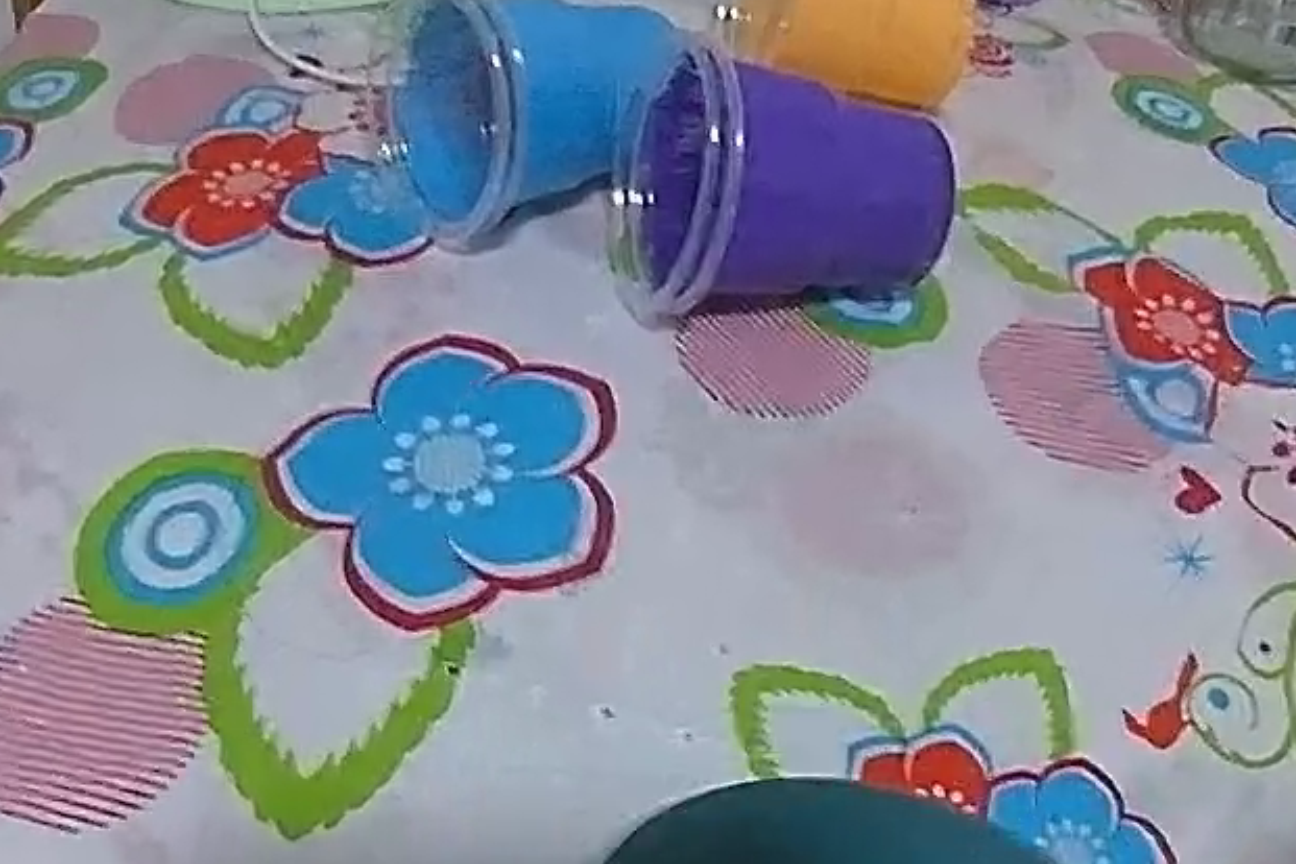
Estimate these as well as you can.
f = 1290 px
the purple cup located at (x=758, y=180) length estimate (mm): 95
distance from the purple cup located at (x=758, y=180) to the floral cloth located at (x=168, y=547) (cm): 16.8
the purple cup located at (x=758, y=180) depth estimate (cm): 30.9
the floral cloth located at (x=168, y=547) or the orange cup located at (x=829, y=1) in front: floral cloth
